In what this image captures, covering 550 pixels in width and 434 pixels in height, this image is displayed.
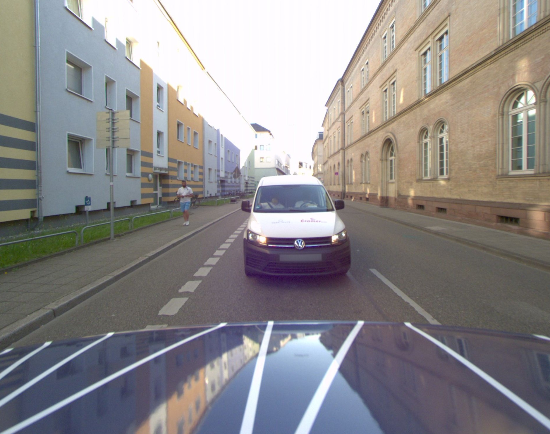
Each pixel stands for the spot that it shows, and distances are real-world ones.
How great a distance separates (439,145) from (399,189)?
4425mm

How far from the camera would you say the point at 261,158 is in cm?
6783

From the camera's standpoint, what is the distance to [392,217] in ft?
45.0

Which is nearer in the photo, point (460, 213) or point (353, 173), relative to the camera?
point (460, 213)

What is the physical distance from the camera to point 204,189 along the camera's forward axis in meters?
24.0

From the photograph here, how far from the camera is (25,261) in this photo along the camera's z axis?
528 cm

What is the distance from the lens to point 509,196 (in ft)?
27.8

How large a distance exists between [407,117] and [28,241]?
56.6ft

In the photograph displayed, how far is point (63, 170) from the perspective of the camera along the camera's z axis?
8613mm

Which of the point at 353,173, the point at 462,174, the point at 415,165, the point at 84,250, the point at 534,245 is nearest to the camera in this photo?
the point at 84,250

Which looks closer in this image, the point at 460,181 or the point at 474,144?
the point at 474,144

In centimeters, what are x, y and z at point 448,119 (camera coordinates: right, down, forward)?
(745, -421, 1119)

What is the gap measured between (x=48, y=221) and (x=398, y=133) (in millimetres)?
17635

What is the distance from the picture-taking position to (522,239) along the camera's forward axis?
793 cm

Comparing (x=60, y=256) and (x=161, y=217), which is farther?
(x=161, y=217)

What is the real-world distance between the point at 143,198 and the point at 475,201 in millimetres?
14705

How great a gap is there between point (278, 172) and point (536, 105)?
6320cm

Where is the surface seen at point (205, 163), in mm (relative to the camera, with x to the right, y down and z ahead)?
(-6372, -4980, 23766)

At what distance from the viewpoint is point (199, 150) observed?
22.2 meters

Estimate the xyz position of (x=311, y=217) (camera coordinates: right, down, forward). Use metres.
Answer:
(0.66, -0.02, 4.88)

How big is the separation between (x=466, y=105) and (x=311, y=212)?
9.38 m

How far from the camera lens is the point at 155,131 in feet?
48.1

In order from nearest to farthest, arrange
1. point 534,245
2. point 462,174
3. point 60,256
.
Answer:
point 60,256 → point 534,245 → point 462,174
